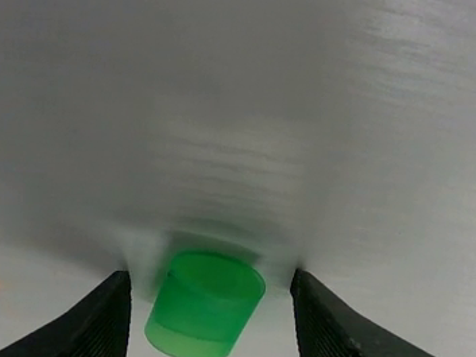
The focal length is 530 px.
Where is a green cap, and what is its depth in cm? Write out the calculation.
Position in the image: (209, 295)
Edge pixels: (161, 290), (244, 324)
Span in pixels = √((244 − 161)² + (324 − 290)²) = 90 px
Physical span ≈ 2.4 cm
Distance from the camera = focal length × physical span / span in pixels = 530 × 2.4 / 90 = 14.1 cm
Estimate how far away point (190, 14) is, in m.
0.096
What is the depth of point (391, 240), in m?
0.137
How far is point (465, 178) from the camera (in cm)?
12.2
